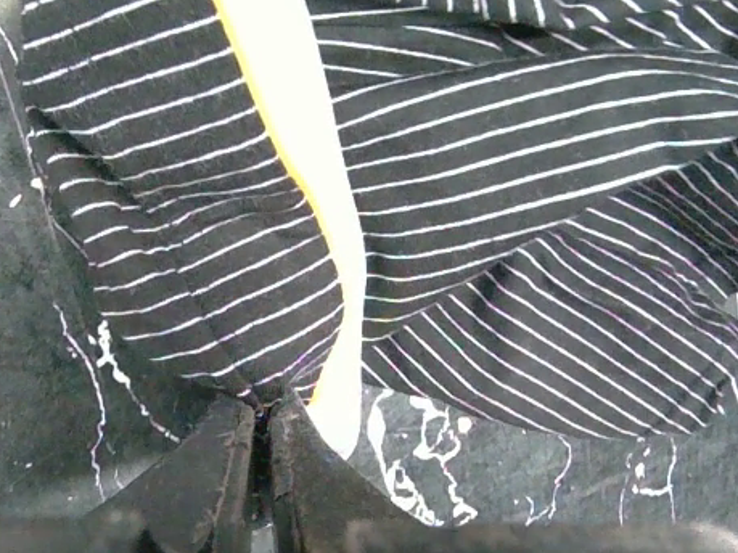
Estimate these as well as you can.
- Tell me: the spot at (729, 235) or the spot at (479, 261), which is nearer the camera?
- the spot at (479, 261)
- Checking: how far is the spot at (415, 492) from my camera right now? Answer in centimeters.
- 19.8 cm
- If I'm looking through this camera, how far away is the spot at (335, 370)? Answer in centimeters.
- 14.5 cm
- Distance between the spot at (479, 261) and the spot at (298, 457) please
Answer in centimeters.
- 7.2 cm
